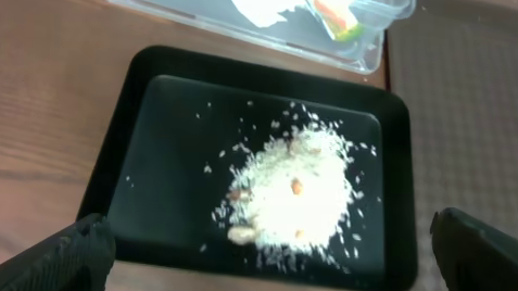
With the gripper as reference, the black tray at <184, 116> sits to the left.
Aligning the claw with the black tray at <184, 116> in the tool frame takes 8.4 centimetres left and 9.0 centimetres down.
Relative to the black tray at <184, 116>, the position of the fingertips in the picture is lower.
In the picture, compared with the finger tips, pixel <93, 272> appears lower.
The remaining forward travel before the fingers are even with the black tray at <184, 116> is 23.4 centimetres.
